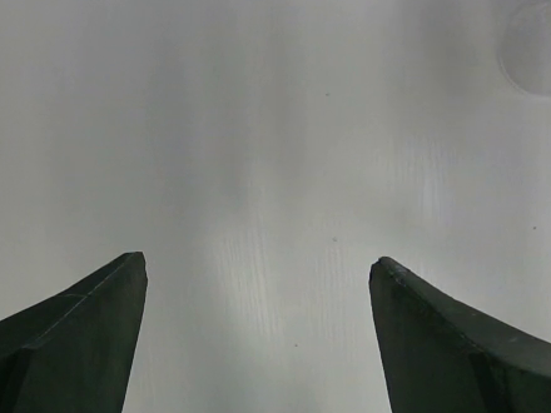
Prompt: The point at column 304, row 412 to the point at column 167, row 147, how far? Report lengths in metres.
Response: 0.257 meters

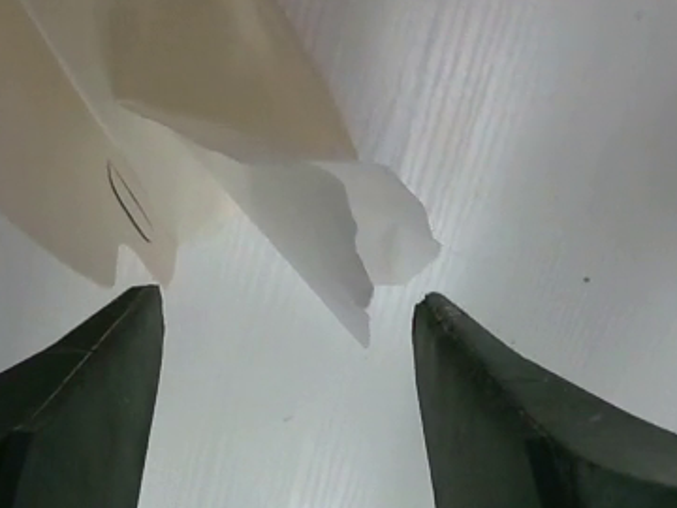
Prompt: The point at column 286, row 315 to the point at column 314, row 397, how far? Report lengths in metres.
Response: 0.043 meters

